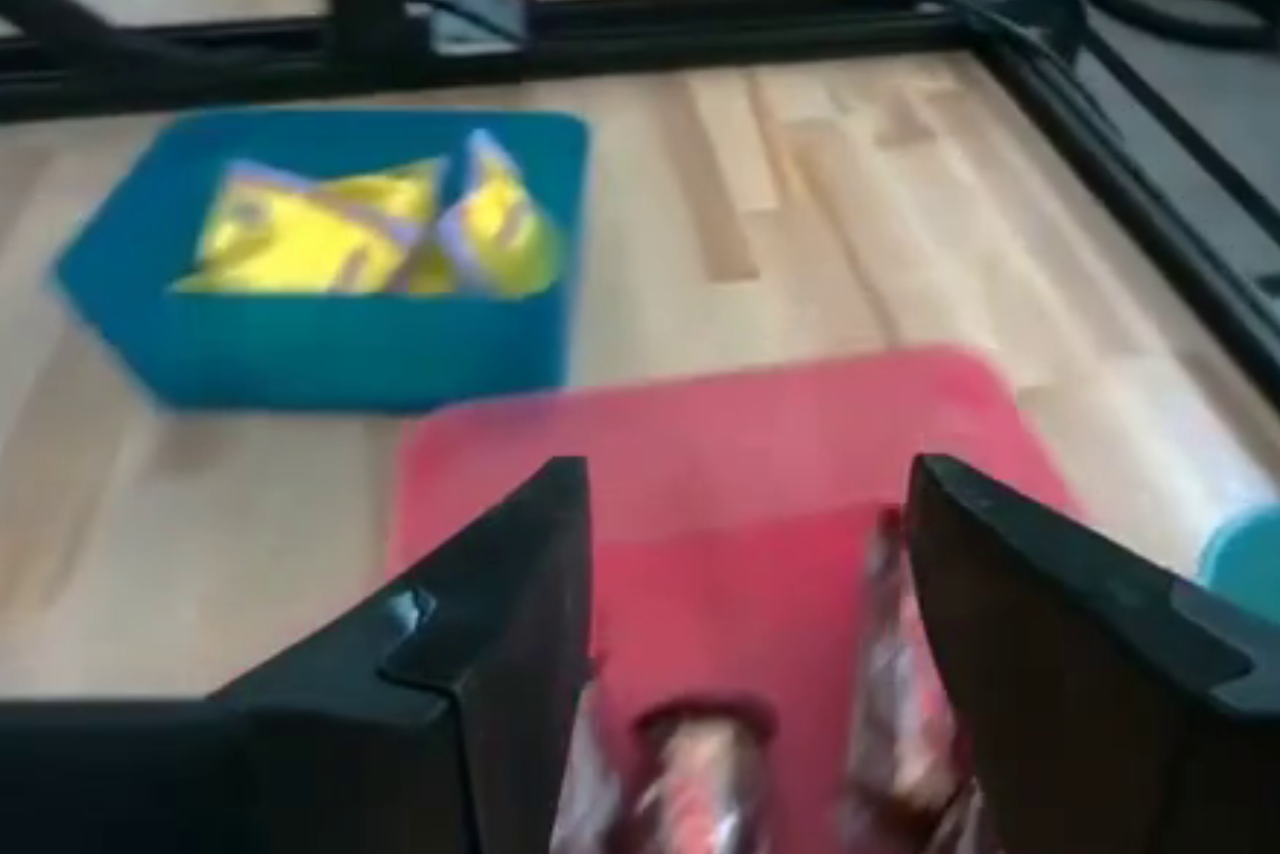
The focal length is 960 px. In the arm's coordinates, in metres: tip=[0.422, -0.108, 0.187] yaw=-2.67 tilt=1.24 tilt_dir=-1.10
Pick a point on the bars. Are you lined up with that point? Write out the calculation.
Bars: pixel (705, 799)
Spot straight below the gripper: below the picture
Error right in the picture ~ -0.004 m
Error up in the picture ~ 0.040 m
Picture right, in the arm's axes = (cos(yaw), sin(yaw)) = (cos(-2.67), sin(-2.67)) = (-0.891, -0.454)
Picture up, in the arm's axes = (-sin(yaw), cos(yaw)) = (0.454, -0.891)
Move = error right * picture right + error up * picture up = -0.004 * (-0.891, -0.454) + 0.040 * (0.454, -0.891) = (0.022, -0.034) m
New position = tip + move = (0.422, -0.108) + (0.022, -0.034) = (0.444, -0.142) m
Length of the move = sqrt(0.022**2 + (-0.034)**2) = 0.040 m
Lined up (within 0.02 m)? 0.040 >= 0.02, so no
